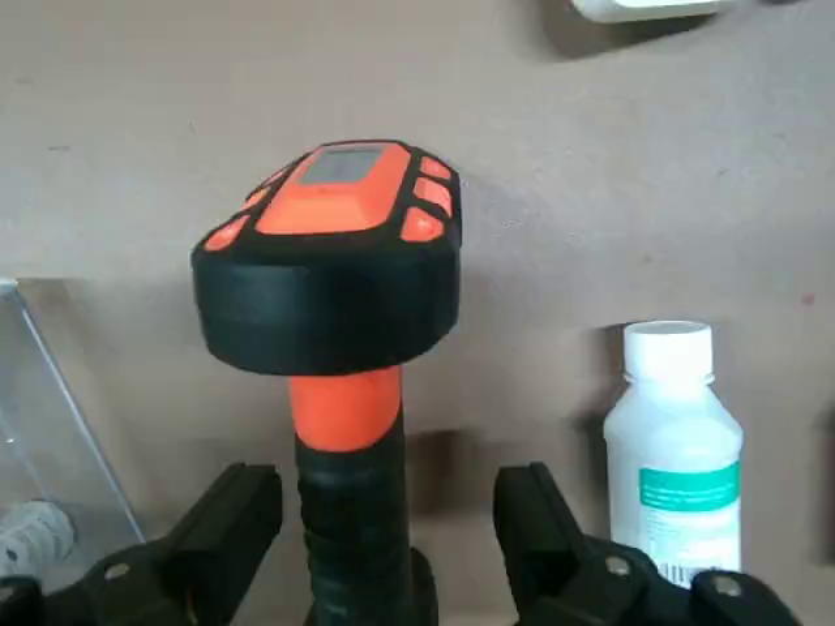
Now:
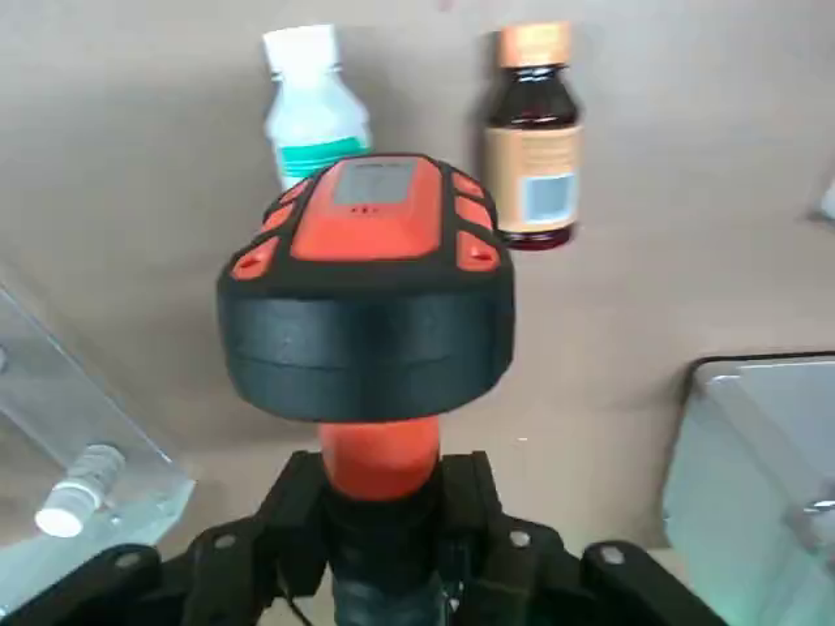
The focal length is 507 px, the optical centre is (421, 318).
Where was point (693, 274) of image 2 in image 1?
out of view
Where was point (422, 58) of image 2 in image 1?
[770, 355]
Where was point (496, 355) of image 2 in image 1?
on the gripper
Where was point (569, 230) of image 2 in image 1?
out of view
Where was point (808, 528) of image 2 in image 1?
out of view
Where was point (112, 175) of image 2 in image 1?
hidden
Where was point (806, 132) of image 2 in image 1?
out of view
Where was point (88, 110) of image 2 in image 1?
hidden
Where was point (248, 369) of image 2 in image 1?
on the gripper
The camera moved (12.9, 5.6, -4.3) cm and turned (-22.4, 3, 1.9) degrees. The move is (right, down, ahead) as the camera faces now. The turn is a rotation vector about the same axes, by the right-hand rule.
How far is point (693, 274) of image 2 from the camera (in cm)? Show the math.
Same point in image 1: out of view, so can't triangulate
Depth ~ 30.2 cm
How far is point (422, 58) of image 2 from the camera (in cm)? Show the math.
Same point in image 1: (770, 355)
Lens distortion: small
Corrected for the turn = (770, 355) rotated by (22.4, -3, -1.9) degrees = (747, 142)
Disparity in x = 747 - 422 = 325 px
Pixels from centre = 747 - 421 = 326 px
Depth = (focal length * move right - pixels from centre * move ahead) / disparity = (507 * 12.9 - 326 * (-4.3)) / 325 = (6540.3 - (-1401.8)) / 325 = 7942.1 / 325 = 24.4 cm
